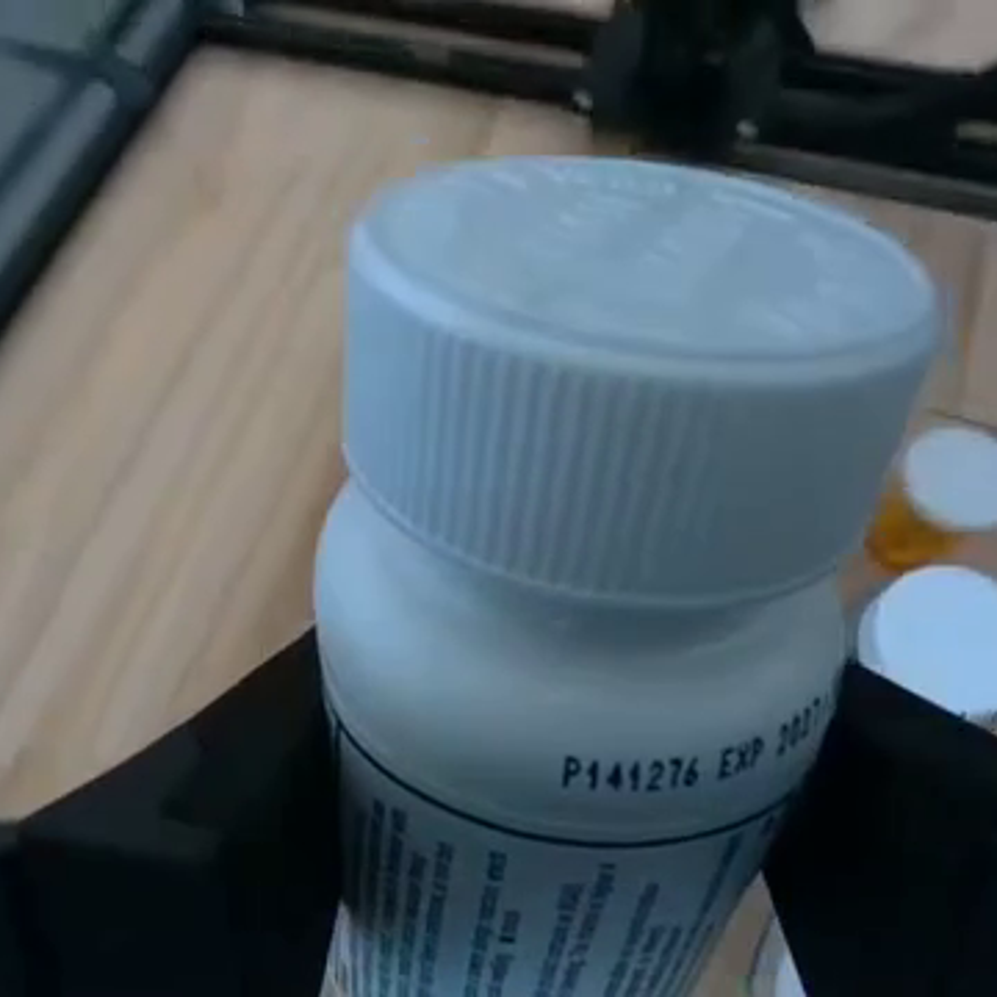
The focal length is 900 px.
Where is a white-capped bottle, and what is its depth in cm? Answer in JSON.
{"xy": [641, 330], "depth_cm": 5.6}
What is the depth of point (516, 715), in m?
0.068
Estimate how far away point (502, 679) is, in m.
0.068
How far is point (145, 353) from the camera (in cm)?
56.9
